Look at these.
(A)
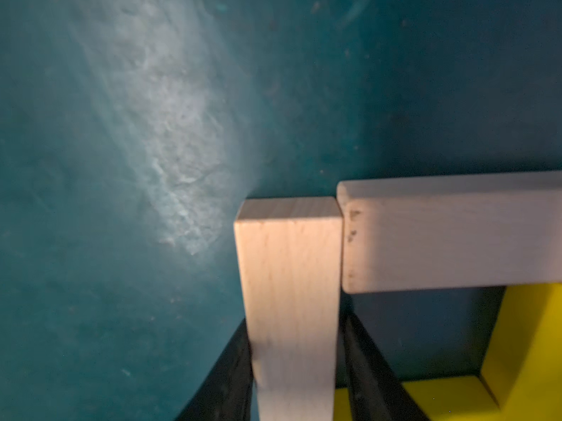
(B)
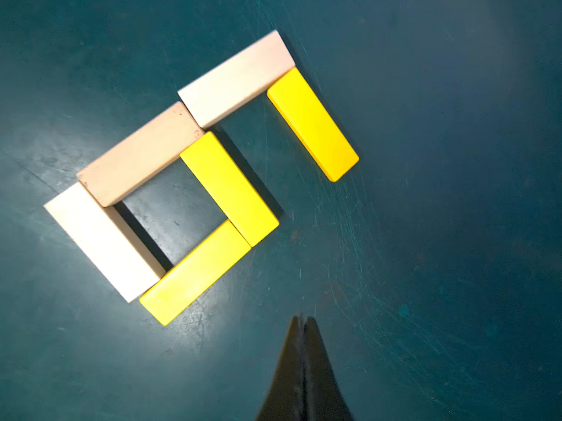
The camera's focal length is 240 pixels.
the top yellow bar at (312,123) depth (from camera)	200 mm
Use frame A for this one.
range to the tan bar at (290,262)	69 mm
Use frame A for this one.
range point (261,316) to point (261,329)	5 mm
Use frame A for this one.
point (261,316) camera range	76 mm
